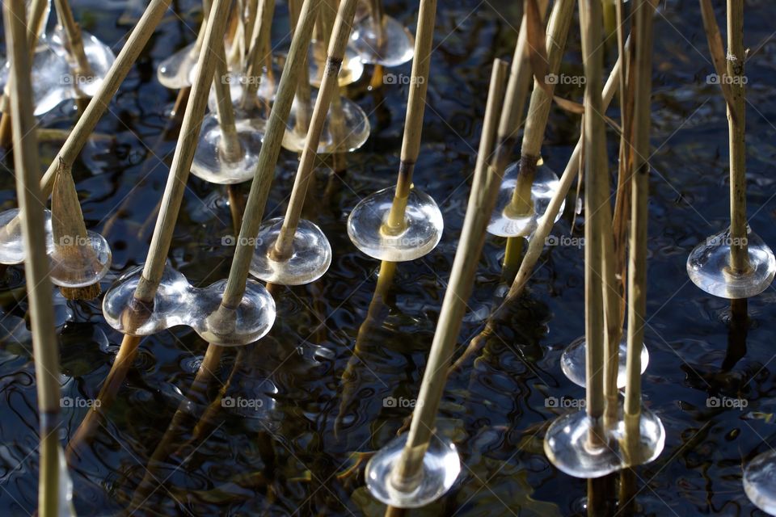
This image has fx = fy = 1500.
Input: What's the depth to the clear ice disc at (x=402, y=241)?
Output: 67.0 cm.
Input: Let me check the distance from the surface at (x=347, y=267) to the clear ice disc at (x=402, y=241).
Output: 7.2 cm.
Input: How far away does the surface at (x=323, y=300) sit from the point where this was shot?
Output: 72.2 cm.
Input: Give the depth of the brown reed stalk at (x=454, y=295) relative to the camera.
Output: 50.1 cm.
